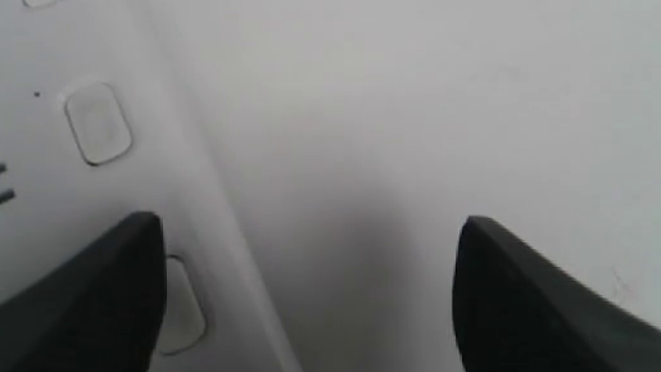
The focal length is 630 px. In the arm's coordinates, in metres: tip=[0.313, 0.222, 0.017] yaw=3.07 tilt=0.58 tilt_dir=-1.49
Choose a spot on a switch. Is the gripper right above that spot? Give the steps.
Switch: at (181, 305)
Where the gripper would land: (318, 286)
Error right in the picture: about -0.027 m
Error up in the picture: about -0.003 m
Picture right, in the arm's axes = (cos(yaw), sin(yaw)) = (cos(3.07), sin(3.07)) = (-0.997, 0.072)
Picture up, in the arm's axes = (-sin(yaw), cos(yaw)) = (-0.072, -0.997)
Move = error right * picture right + error up * picture up = -0.027 * (-0.997, 0.072) + (-0.003) * (-0.072, -0.997) = (0.027, 0.001) m
New position = tip + move = (0.313, 0.222) + (0.027, 0.001) = (0.340, 0.223) m
Length of the move = sqrt(0.027^2 + 0.001^2) = 0.027 m
Lined up (within 0.02 m)? 0.027 >= 0.02, so no
